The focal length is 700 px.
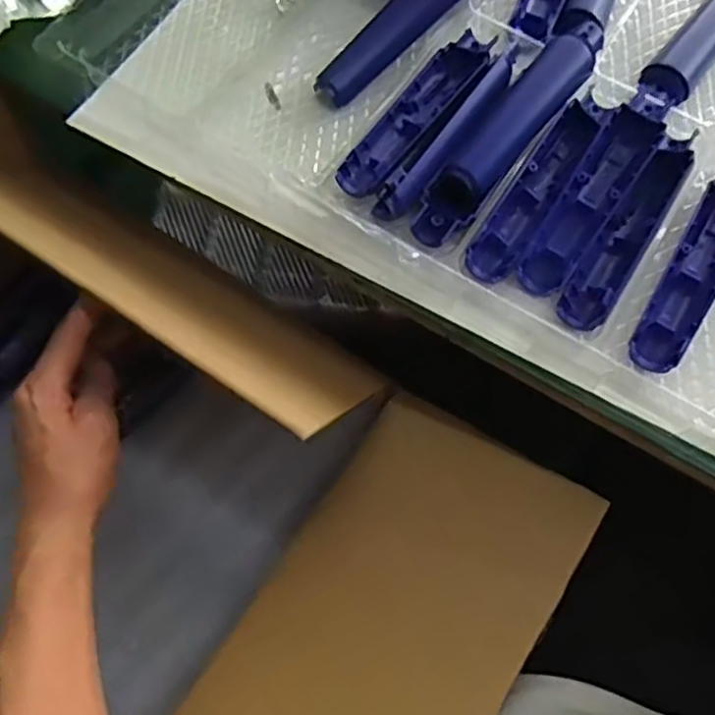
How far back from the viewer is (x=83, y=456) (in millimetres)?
433

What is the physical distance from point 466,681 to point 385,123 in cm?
39.0

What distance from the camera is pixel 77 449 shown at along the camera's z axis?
1.417 feet

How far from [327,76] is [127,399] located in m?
0.30

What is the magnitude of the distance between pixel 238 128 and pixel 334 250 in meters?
0.13

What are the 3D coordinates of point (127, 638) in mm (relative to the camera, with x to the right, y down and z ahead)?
(-174, 213, 527)

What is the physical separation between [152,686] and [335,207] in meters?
0.38

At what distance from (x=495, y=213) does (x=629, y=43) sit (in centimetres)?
21.4

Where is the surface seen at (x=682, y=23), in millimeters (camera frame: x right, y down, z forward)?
(255, -263, 548)

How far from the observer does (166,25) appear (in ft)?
1.79

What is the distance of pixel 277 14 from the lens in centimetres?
55.6

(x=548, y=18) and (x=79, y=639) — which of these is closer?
(x=79, y=639)

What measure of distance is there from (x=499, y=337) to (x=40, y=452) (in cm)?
29.2

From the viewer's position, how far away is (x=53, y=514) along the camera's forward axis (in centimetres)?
41.6

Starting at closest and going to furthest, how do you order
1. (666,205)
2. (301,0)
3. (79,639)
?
(79,639) → (666,205) → (301,0)

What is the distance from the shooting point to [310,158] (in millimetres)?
491

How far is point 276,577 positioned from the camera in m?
0.51

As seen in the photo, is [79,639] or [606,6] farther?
[606,6]

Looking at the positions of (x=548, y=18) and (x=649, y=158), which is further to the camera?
(x=548, y=18)

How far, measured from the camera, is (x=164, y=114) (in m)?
0.50

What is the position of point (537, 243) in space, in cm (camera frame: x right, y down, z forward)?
(11.8, -7.5, 45.6)

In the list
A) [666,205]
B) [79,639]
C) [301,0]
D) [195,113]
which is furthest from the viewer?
[301,0]

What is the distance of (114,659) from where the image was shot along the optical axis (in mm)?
516
